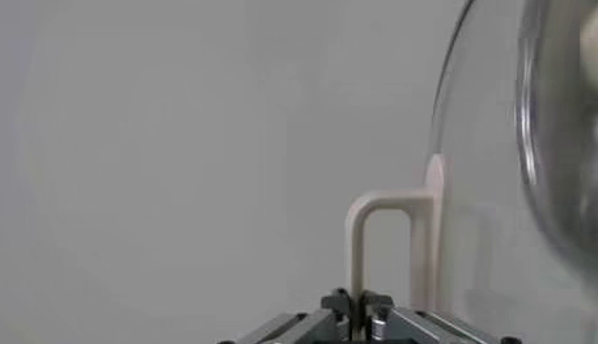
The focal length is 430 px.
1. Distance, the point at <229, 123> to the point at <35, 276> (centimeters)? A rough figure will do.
Looks like 35 cm.
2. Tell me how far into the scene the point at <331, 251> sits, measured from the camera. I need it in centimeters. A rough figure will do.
It's roughly 57 cm from the lens.
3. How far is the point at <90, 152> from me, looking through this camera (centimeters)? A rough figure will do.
I'd say 60 cm.
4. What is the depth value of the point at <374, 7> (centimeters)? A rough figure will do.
I'd estimate 54 cm.
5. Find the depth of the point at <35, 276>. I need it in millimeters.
That's 617 mm.
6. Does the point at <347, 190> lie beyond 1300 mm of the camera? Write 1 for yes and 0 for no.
0
